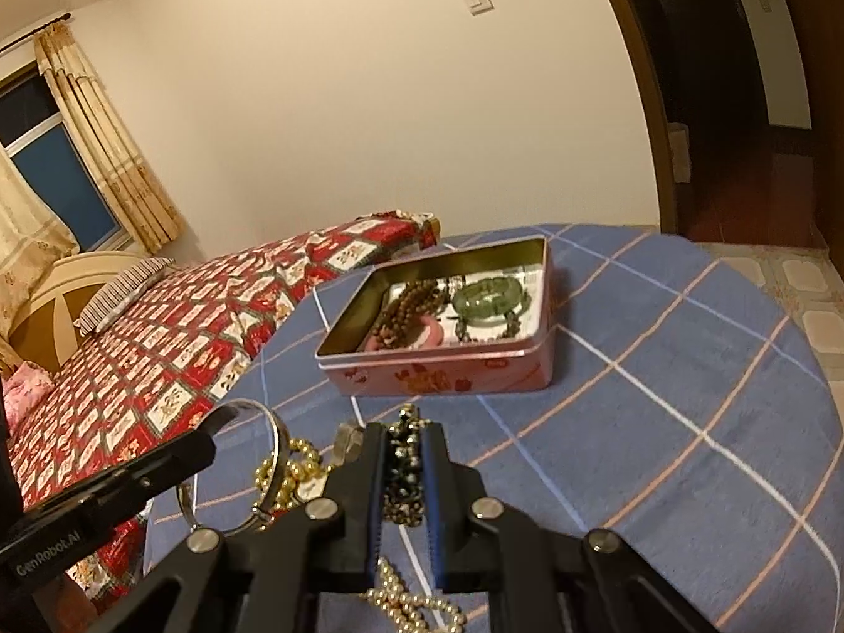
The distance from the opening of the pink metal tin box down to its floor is 4 centimeters.
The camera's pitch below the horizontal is 31 deg.
